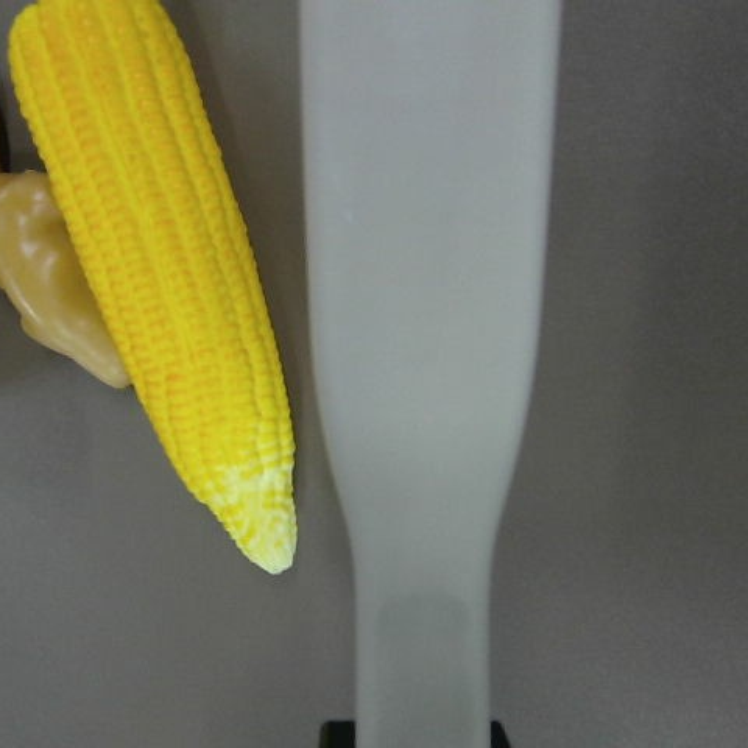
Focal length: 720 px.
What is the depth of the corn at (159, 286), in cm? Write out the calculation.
Actual size ≈ 4.8 cm
Edge pixels: (102, 308), (252, 251)
Apparent size = √((252 − 102)² + (308 − 251)²) = 160 px
Depth = focal length × actual size ÷ apparent size = 720 × 4.8 ÷ 160 = 21.6 cm
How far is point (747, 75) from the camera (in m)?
0.178
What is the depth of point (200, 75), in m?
0.228
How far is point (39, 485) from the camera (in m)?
0.295
